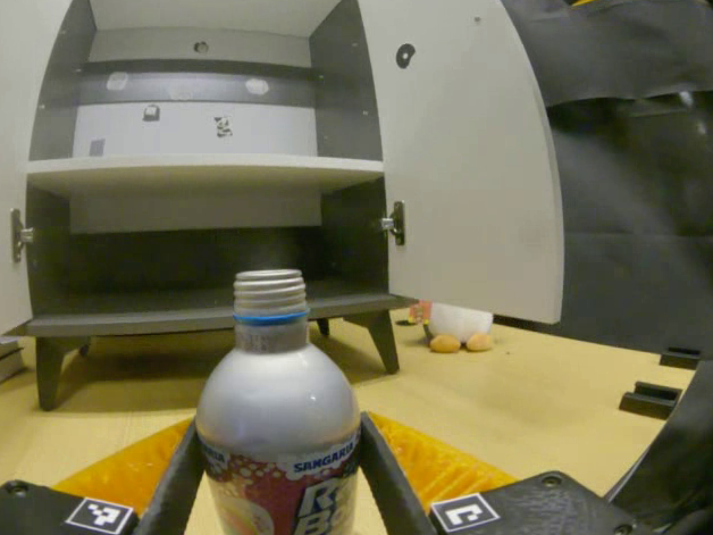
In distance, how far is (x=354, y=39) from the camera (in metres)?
0.501

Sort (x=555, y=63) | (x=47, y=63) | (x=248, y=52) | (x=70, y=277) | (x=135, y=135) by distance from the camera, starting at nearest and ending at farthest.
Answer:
(x=47, y=63)
(x=70, y=277)
(x=135, y=135)
(x=248, y=52)
(x=555, y=63)

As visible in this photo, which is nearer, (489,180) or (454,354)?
(489,180)

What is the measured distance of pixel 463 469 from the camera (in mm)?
101

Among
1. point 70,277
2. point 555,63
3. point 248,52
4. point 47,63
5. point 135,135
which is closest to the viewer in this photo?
point 47,63

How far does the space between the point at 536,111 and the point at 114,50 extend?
0.748 meters

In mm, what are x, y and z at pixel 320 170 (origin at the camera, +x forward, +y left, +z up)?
(444, 42, 139)

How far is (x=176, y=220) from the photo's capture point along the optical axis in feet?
1.837

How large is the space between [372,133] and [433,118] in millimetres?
146

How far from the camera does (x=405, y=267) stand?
17.98 inches

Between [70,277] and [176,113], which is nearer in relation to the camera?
[70,277]

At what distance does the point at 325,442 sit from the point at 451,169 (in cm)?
34.1

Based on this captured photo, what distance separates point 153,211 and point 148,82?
309 millimetres

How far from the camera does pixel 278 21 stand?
587mm

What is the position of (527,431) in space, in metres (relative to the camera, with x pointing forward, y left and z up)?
(0.334, -0.199, -0.201)

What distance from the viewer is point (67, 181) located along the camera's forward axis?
31.9 centimetres

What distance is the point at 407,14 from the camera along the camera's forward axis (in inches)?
14.40

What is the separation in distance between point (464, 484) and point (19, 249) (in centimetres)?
41.7

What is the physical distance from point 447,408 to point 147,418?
35.8 centimetres

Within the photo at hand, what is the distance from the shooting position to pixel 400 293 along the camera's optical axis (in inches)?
18.49

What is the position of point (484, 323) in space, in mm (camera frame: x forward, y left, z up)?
(595, -223, -107)

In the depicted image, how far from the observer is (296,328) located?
11.8 centimetres

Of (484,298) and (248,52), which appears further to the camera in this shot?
(248,52)
